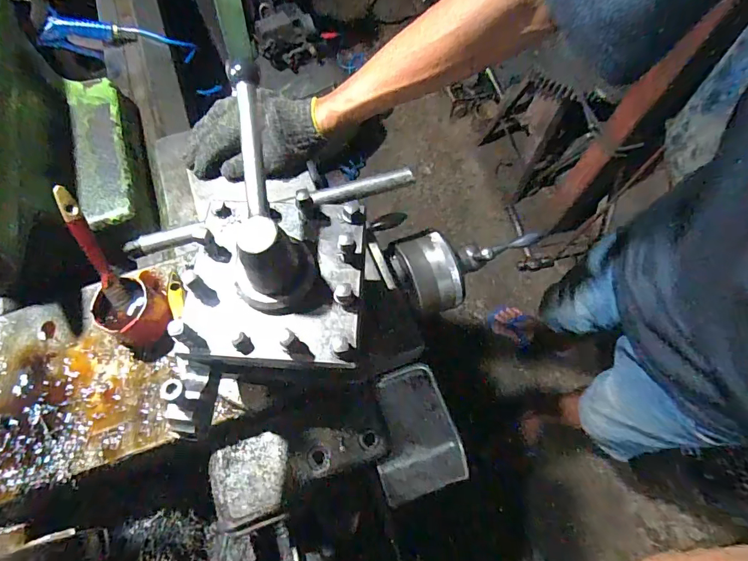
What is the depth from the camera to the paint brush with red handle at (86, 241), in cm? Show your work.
Opposite edges: (55, 186), (125, 309)
Actual size parallel to the image plane ≈ 14.2 cm
Size in pixels = √((125 − 55)² + (309 − 186)²) = 142 px
Focal length ≈ 420 px
Distance = focal length × actual size / size in pixels = 420 × 14.2 / 142 = 42.0 cm
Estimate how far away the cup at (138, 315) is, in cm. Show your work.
Opposite edges: (91, 310), (171, 310)
Actual size parallel to the image plane ≈ 8.9 cm
Size in pixels = 171 − 91 = 80 px
Distance = focal length × actual size / size in pixels = 420 × 8.9 / 80 = 46.7 cm
